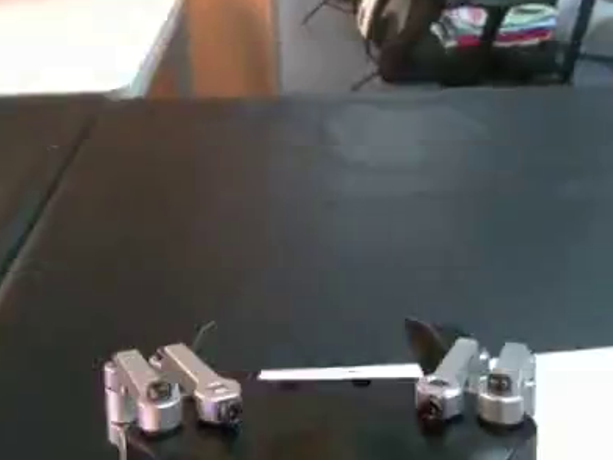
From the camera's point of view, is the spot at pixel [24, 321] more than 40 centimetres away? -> no
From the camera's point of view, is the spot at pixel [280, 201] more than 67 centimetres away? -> no
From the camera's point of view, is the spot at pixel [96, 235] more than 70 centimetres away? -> no
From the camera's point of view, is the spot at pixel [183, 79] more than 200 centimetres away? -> no
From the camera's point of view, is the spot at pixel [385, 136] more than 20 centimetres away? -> yes
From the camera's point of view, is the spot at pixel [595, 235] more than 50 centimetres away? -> no
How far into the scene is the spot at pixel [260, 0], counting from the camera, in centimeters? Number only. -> 91.9
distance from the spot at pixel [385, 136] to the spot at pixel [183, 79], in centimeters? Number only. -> 75.2
